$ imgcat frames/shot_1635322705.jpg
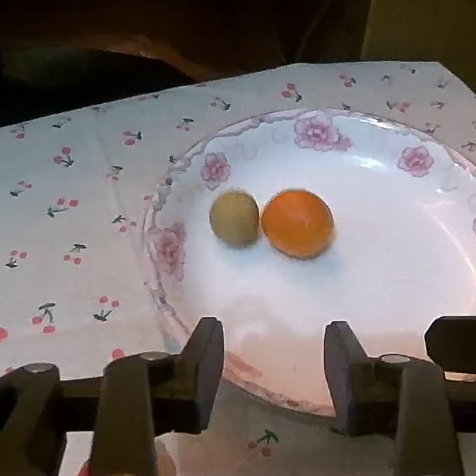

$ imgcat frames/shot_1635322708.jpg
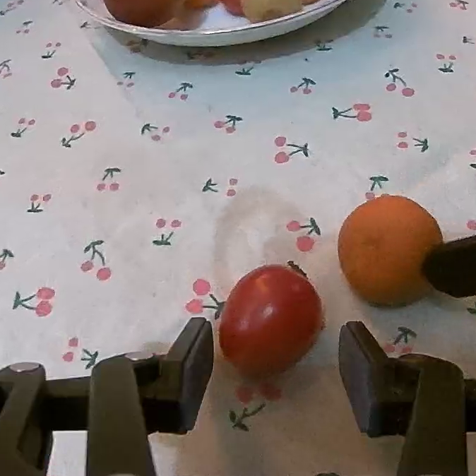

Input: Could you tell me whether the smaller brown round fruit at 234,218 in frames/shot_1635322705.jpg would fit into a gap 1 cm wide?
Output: no
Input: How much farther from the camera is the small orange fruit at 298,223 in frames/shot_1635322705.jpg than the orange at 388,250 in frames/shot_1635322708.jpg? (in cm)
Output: 8.2
